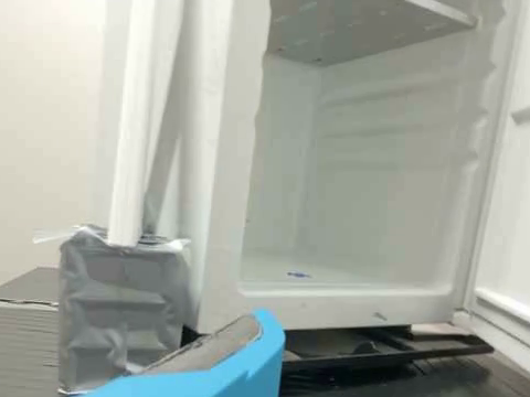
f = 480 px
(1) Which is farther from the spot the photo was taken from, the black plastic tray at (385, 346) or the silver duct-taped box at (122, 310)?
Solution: The black plastic tray.
